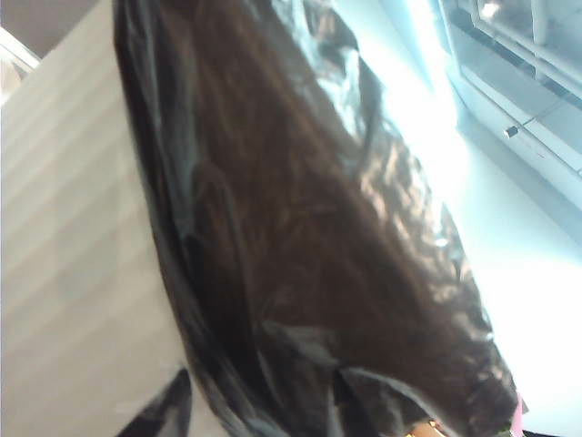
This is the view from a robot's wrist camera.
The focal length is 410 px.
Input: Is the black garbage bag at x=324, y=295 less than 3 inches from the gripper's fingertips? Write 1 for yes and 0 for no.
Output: 1
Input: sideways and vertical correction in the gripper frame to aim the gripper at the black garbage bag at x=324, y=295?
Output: 0.6 inches right / 0.8 inches up
